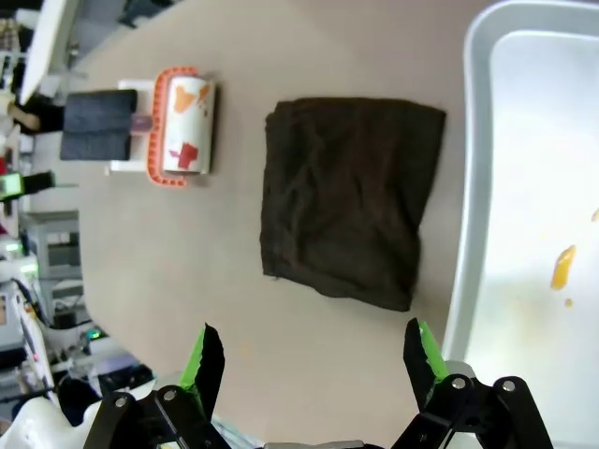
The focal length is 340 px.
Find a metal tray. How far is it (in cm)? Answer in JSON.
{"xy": [531, 51], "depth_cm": 18.4}
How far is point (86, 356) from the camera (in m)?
1.818
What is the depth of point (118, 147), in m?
0.340
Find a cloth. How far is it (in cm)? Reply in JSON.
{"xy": [350, 168], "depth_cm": 27.3}
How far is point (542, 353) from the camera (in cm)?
19.7
